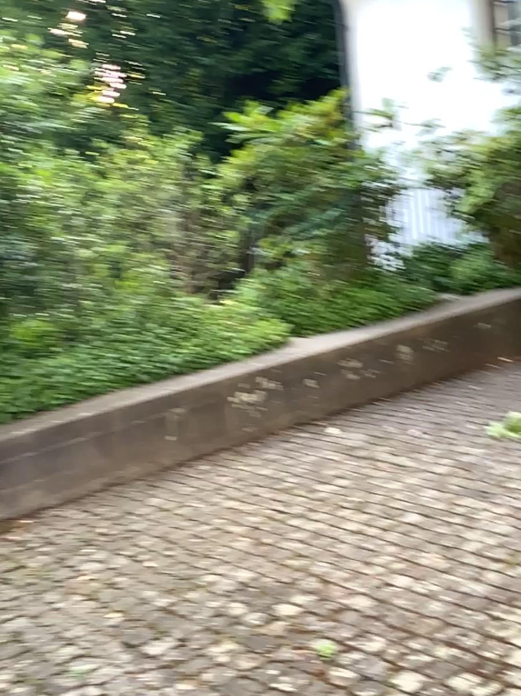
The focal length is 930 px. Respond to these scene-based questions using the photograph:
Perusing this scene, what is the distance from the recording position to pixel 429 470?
433 centimetres

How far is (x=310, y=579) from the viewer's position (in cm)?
324

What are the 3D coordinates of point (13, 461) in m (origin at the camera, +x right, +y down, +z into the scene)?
(-1.19, 0.55, 4.53)

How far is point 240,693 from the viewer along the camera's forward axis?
2.56 m

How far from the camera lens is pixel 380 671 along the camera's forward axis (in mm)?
2615

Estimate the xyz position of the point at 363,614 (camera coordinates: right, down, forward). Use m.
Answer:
(0.31, 0.81, 2.96)

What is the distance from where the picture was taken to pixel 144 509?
13.5ft

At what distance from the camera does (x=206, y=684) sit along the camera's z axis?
8.59 feet

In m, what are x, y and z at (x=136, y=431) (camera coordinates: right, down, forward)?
(-0.66, 0.44, 5.00)

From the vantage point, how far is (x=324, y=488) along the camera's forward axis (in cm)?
422

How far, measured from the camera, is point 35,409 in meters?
4.82

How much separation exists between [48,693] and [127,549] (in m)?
1.05

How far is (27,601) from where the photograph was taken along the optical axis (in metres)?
3.26
